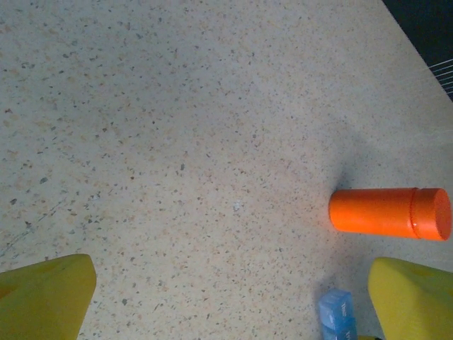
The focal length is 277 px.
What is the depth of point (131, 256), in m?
0.195
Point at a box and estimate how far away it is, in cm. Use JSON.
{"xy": [337, 317], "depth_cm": 29.3}
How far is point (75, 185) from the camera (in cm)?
17.7
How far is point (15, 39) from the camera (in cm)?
16.4
